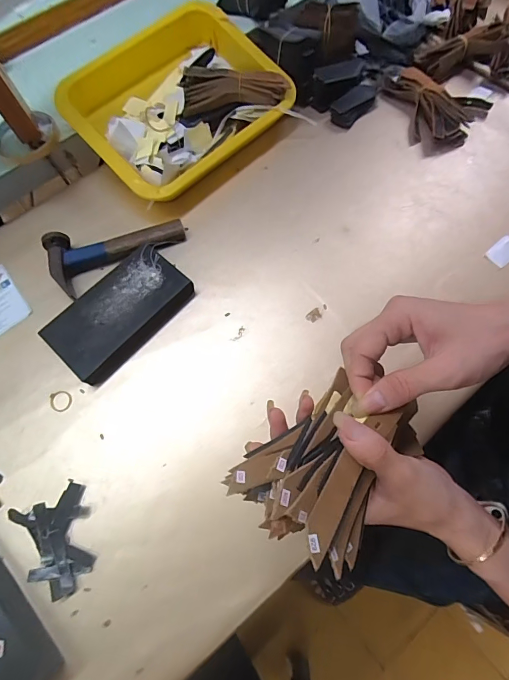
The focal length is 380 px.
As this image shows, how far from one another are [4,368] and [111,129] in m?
0.305

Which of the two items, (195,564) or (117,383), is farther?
(117,383)

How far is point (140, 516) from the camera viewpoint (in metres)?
0.350

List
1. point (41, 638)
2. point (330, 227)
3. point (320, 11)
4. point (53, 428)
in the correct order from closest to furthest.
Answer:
point (41, 638), point (53, 428), point (330, 227), point (320, 11)

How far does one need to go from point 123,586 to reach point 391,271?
16.17 inches

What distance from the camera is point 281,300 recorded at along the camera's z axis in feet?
1.399

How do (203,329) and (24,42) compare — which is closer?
(203,329)

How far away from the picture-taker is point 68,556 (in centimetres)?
33.7

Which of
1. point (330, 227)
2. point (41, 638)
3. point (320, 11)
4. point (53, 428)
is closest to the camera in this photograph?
point (41, 638)

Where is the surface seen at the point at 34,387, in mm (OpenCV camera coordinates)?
(-232, 51, 406)

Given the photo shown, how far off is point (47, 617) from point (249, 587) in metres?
0.173

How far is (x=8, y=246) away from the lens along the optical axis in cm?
47.6

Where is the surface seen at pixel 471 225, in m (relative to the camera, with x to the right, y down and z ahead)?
(0.257, -0.134, 0.445)

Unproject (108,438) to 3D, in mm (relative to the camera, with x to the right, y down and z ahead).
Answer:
(-145, 100, 379)

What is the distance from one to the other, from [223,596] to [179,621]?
4.1 cm

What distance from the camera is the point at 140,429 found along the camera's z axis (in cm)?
38.0

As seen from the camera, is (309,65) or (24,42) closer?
(309,65)

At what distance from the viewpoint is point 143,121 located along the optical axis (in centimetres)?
48.3

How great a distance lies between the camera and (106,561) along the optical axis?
337 mm

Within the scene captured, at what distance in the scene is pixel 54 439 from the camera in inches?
15.00

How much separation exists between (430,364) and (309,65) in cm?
45.4

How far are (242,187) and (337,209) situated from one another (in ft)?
0.402

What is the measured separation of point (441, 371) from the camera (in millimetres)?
225
